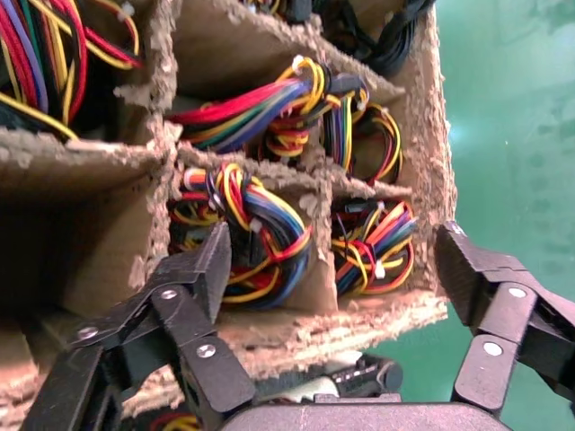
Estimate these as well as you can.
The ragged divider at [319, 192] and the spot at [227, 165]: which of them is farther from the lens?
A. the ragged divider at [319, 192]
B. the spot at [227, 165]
A
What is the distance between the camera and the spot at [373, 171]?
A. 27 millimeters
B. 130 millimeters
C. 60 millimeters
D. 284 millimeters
D
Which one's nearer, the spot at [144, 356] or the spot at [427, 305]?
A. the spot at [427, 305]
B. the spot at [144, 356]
B
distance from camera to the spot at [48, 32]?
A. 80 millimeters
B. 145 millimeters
B
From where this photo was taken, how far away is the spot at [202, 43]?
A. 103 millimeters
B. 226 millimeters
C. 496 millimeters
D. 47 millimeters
B
